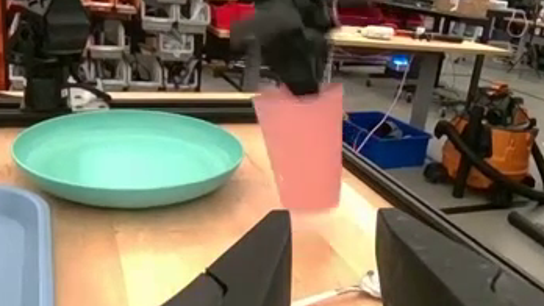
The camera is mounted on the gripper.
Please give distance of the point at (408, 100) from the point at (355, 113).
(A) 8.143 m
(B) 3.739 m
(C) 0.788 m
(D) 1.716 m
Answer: C
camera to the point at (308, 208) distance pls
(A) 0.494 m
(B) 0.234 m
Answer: A
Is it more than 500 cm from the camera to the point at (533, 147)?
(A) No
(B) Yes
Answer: A
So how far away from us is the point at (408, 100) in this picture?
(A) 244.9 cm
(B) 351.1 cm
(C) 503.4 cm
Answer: B
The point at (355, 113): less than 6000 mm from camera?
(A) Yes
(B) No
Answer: A
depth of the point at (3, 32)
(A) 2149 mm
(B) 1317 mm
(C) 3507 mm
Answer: A
